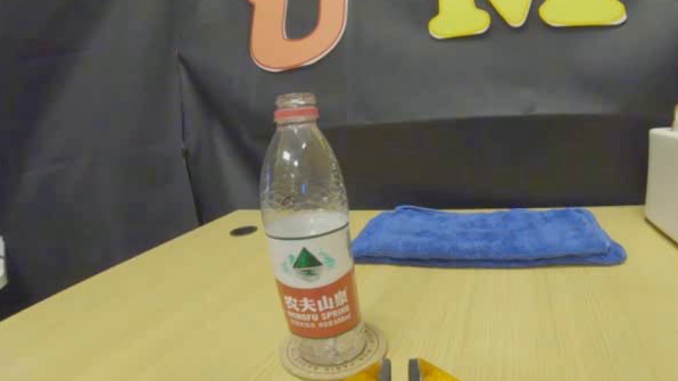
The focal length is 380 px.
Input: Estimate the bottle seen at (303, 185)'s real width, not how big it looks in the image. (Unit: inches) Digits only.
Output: 2.2
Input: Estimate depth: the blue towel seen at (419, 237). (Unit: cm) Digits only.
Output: 51.8
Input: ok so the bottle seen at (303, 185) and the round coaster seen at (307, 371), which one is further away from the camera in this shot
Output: round coaster
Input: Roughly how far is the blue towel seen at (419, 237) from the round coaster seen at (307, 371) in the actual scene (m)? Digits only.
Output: 0.290
